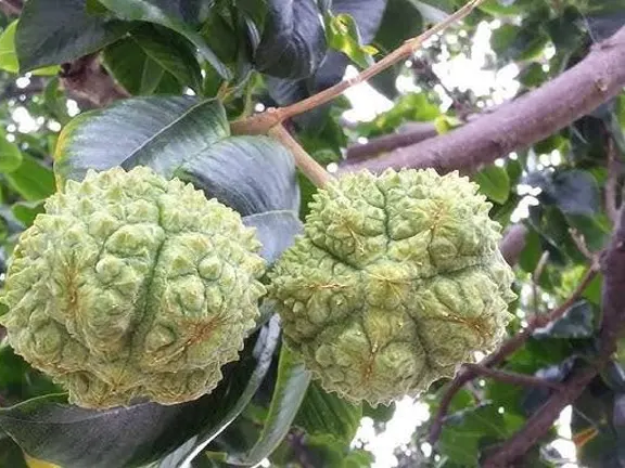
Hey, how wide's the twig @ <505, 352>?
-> 0.5 centimeters
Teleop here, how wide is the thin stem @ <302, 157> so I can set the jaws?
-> 0.5 centimeters
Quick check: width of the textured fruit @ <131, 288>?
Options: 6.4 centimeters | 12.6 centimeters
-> 6.4 centimeters
